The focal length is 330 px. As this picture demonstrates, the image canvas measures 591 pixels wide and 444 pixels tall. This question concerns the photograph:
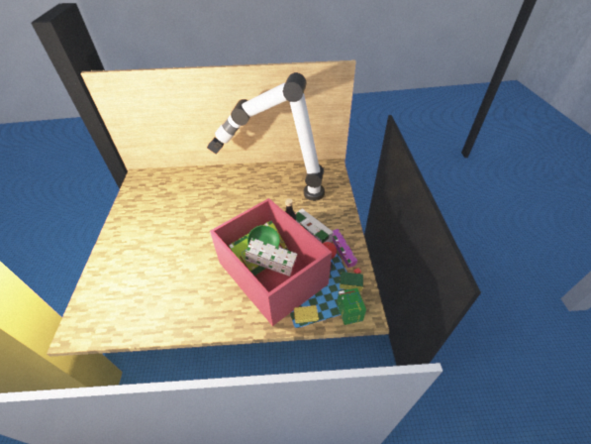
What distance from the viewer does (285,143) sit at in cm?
194.2

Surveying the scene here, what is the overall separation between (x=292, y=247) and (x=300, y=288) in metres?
0.28

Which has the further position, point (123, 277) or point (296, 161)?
point (296, 161)

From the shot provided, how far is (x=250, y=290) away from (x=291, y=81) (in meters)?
0.85

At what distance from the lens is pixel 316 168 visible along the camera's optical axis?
1667 millimetres

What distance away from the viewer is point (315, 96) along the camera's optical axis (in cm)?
175.0

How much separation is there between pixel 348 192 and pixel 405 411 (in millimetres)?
1067

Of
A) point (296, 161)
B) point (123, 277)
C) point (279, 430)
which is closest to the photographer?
point (279, 430)

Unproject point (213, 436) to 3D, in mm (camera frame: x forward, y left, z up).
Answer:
(1234, 307, -798)

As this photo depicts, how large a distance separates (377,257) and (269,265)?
1142mm

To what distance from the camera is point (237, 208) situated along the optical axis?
1.76 m

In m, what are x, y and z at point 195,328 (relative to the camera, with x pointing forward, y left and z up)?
(1.299, 0.391, -0.415)

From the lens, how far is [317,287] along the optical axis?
1371 mm

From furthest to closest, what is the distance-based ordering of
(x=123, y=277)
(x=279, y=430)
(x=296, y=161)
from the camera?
(x=296, y=161)
(x=123, y=277)
(x=279, y=430)

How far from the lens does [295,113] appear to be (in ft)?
4.81

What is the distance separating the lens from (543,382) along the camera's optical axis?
6.189ft

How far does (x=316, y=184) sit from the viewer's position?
1.71 m

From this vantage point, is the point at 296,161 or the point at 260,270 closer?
the point at 260,270

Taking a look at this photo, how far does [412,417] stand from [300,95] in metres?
1.72

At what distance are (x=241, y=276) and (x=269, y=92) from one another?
790 mm

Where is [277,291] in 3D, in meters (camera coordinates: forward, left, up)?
(1.163, 0.063, -0.243)

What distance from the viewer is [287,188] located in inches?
73.18
